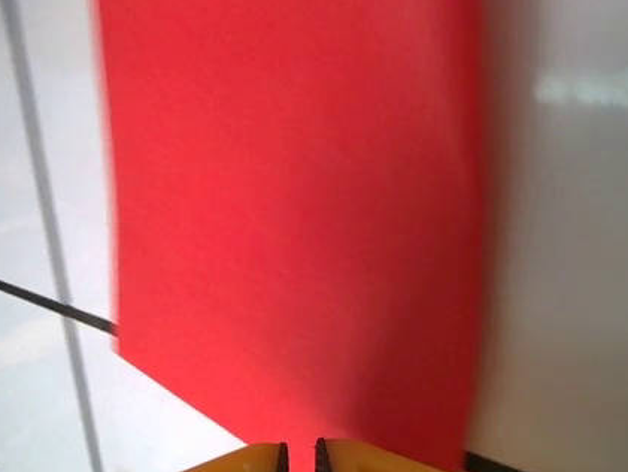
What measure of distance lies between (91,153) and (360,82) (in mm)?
79

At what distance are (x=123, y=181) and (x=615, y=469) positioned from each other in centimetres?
10.4

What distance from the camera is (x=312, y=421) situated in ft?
0.355

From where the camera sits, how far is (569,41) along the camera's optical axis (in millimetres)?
71

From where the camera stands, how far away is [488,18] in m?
0.076

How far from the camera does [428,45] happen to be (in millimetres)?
81

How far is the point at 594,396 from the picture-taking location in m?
0.079

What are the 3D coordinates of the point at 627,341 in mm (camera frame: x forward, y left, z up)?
(75, -39, -13)

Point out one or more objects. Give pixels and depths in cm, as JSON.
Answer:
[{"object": "sheet", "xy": [291, 157], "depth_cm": 9.8}]

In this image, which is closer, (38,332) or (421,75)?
(421,75)

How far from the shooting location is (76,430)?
18.5 centimetres

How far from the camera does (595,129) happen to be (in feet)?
0.234

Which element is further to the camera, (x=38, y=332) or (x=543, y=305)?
(x=38, y=332)

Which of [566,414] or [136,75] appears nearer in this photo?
[566,414]

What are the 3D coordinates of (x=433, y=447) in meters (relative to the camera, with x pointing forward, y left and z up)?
(0.095, -0.019, -0.034)

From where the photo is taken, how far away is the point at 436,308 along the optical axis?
88 mm

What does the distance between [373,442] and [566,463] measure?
0.102 ft

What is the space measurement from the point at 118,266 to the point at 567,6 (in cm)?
10.7
